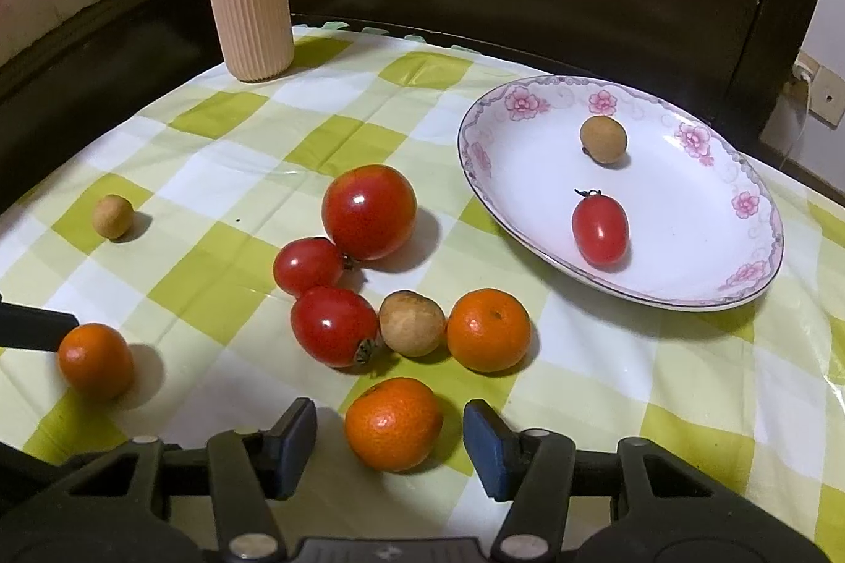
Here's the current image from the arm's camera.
Input: If a card slides sideways across the lens and the brown longan is still visible after the small tomato @ (601, 230) is hidden, which side did the card come from, left or right?
A) left B) right
Output: B
Input: Which half of the photo should I crop off to keep the small tomato @ (601, 230), right or left?
A) right B) left
Output: B
Input: If the photo is revealed on screen with an upward wipe, which of the small tomato @ (601, 230) or the brown longan shows up first?
A) the small tomato B) the brown longan
Output: B
Input: If you rotated this photo by 180 degrees, would the brown longan be the lower of the two, compared with the small tomato @ (601, 230)?
A) no B) yes
Output: A
